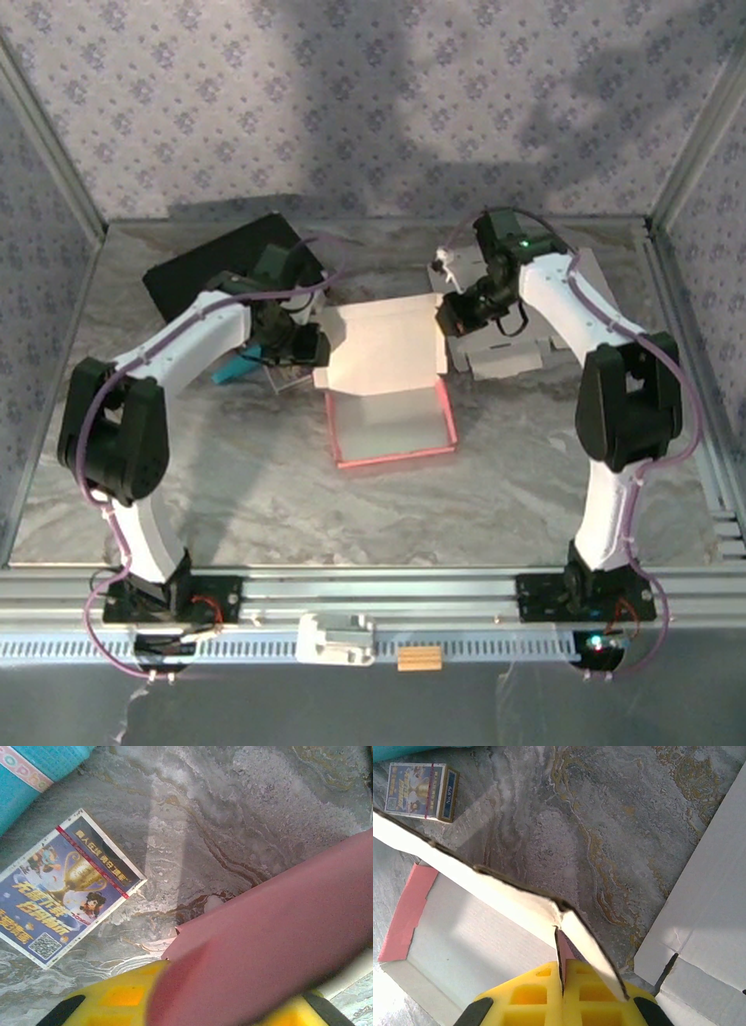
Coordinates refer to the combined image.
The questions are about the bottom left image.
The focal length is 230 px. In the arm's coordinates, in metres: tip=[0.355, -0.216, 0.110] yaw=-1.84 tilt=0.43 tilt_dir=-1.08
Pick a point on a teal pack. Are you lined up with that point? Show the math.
Teal pack: at (35, 766)
Spot straight below the gripper: (155, 913)
Error right in the image ≈ -0.062 m
Error up in the image ≈ 0.090 m
Image right, in the arm's axes = (cos(yaw), sin(yaw)) = (cos(-1.84), sin(-1.84)) = (-0.266, -0.964)
Image up, in the arm's axes = (-sin(yaw), cos(yaw)) = (0.964, -0.266)
Move = error right × image right + error up × image up = -0.062 × (-0.266, -0.964) + 0.090 × (0.964, -0.266) = (0.103, 0.036) m
Target = tip + move = (0.355, -0.216) + (0.103, 0.036) = (0.458, -0.180) m
Distance to move = √(0.103² + 0.036²) = 0.109 m
Lined up (within 0.02 m)? 0.109 ≥ 0.02, so no
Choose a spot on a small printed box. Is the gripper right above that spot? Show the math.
Small printed box: at (65, 886)
Spot straight below the gripper: (155, 913)
Error right in the image ≈ -0.058 m
Error up in the image ≈ 0.027 m
Image right, in the arm's axes = (cos(yaw), sin(yaw)) = (cos(-1.84), sin(-1.84)) = (-0.266, -0.964)
Image up, in the arm's axes = (-sin(yaw), cos(yaw)) = (0.964, -0.266)
Move = error right × image right + error up × image up = -0.058 × (-0.266, -0.964) + 0.027 × (0.964, -0.266) = (0.041, 0.049) m
Target = tip + move = (0.355, -0.216) + (0.041, 0.049) = (0.396, -0.167) m
Distance to move = √(0.041² + 0.049²) = 0.064 m
Lined up (within 0.02 m)? 0.064 ≥ 0.02, so no
